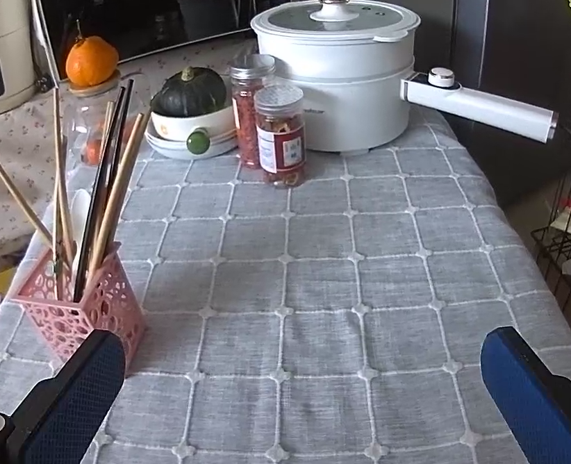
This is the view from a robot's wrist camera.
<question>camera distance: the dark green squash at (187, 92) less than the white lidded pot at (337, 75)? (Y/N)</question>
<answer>N.</answer>
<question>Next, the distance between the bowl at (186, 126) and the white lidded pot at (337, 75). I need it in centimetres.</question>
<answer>Approximately 21.1 cm.</answer>
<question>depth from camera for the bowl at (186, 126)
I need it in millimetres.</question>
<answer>Approximately 554 mm.</answer>
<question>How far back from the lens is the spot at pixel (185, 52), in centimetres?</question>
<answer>Approximately 72.9 cm.</answer>
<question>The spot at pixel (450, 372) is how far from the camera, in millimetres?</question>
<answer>Approximately 324 mm.</answer>
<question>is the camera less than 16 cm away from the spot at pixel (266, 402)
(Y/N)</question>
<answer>N.</answer>
